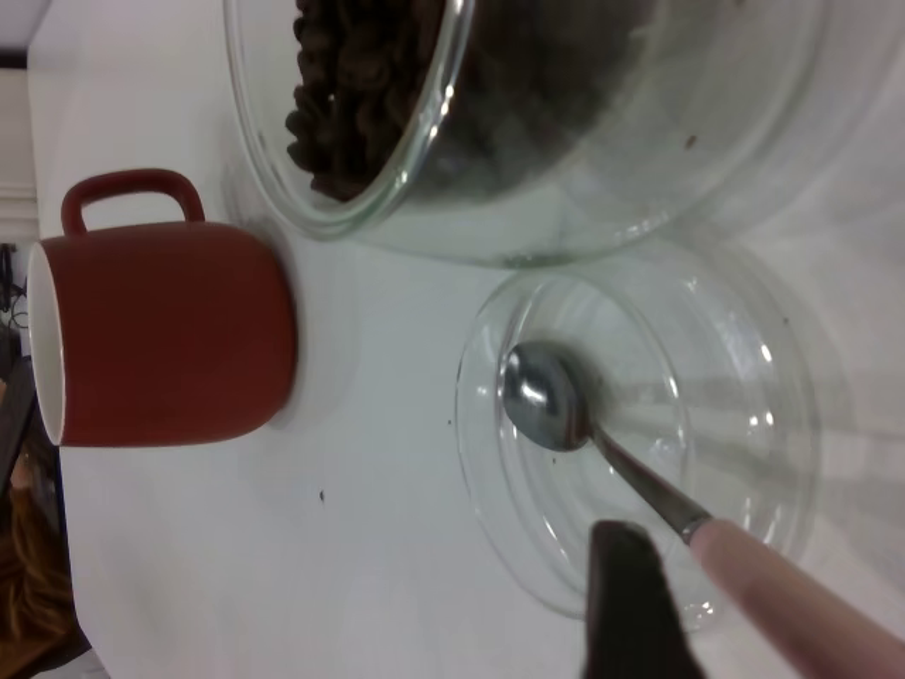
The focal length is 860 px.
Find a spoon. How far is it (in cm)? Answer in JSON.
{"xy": [552, 389], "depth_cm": 20.6}
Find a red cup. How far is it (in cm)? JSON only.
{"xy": [161, 324], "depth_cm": 31.5}
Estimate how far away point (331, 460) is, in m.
0.334
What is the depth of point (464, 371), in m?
0.251
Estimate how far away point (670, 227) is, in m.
0.181
